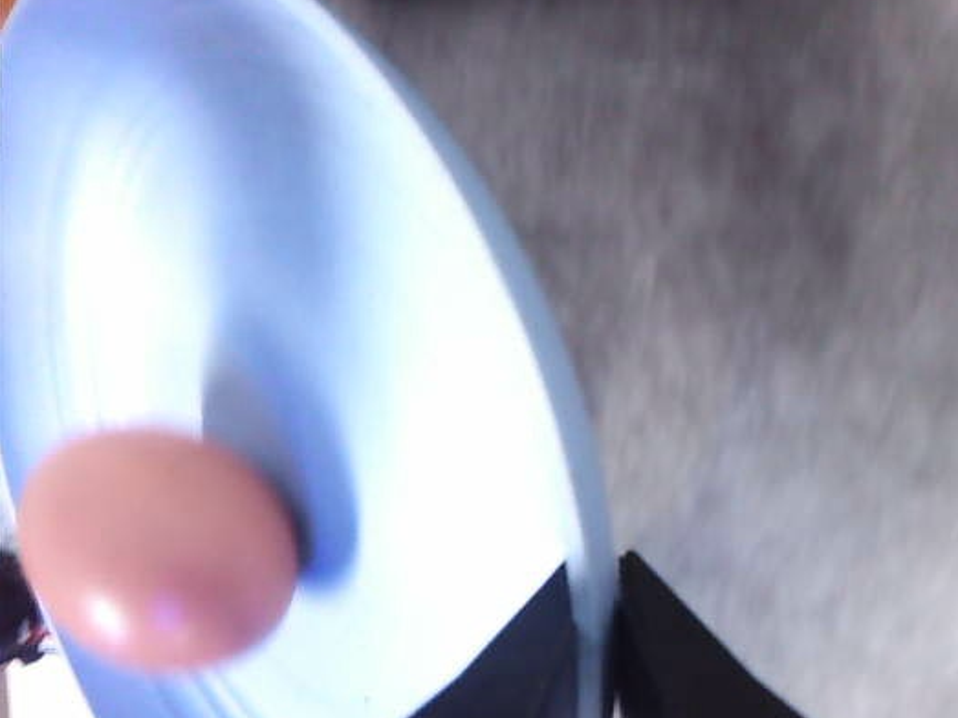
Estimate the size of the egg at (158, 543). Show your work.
Physical size ≈ 4.7 cm
Edge pixels: (158, 431), (158, 671)
Size in pixels = 671 - 431 = 240 px
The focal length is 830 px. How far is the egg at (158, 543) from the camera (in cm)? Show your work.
Depth = focal length * physical size / size in pixels = 830 * 4.7 / 240 = 16.3 cm
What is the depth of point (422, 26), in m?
0.227
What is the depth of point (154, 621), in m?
0.157
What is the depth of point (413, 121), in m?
0.093
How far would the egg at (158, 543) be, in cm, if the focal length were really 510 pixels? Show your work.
Depth = focal length * physical size / size in pixels = 510 * 4.7 / 240 = 10.0 cm
